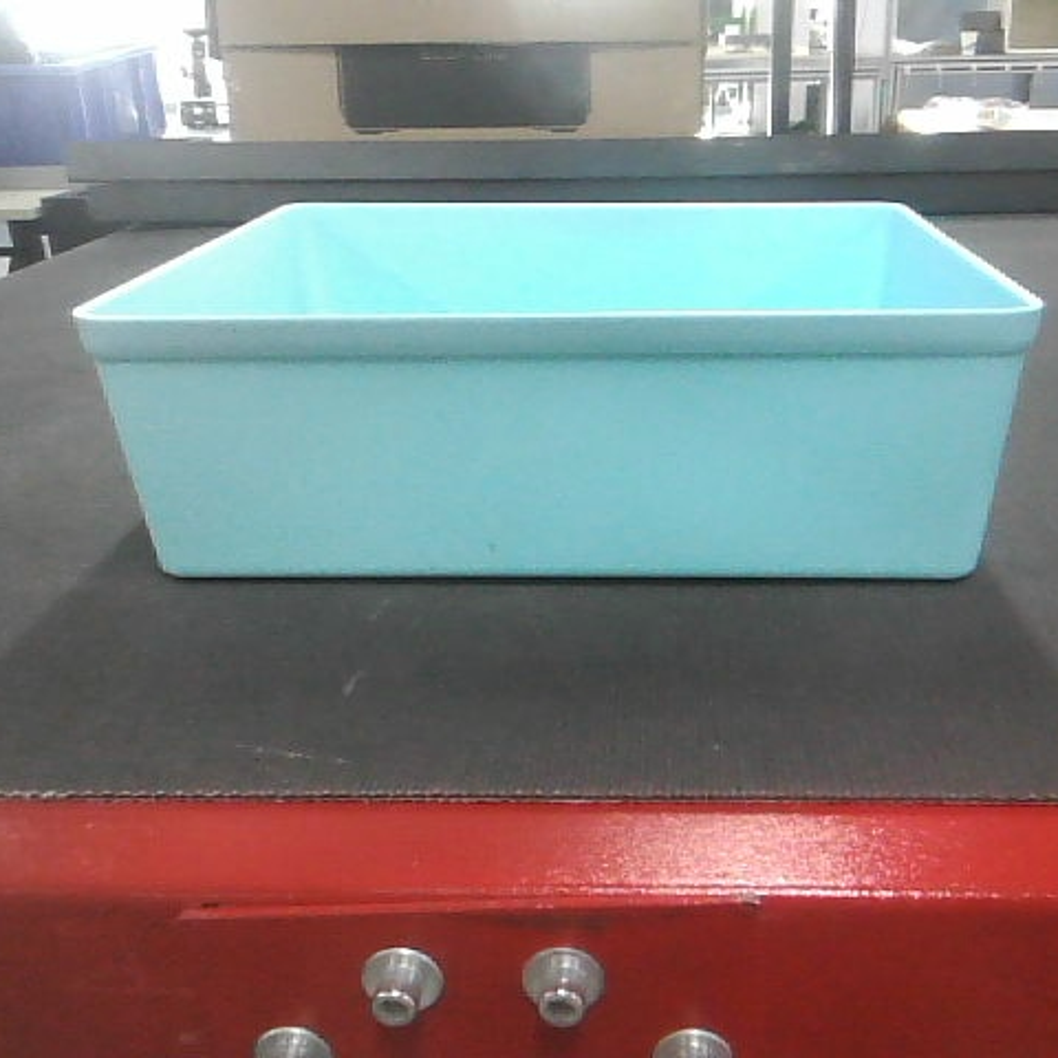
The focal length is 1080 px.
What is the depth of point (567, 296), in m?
0.579
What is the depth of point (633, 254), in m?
0.572
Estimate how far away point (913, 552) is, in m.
0.382
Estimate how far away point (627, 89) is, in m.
1.086
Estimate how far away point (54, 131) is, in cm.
178.3
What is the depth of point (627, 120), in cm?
109.5
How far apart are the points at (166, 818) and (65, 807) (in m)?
0.029
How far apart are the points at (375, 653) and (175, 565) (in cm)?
9.7
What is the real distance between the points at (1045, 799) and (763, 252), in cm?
36.0
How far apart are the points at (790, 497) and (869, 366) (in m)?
0.052
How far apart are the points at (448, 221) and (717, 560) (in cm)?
28.0
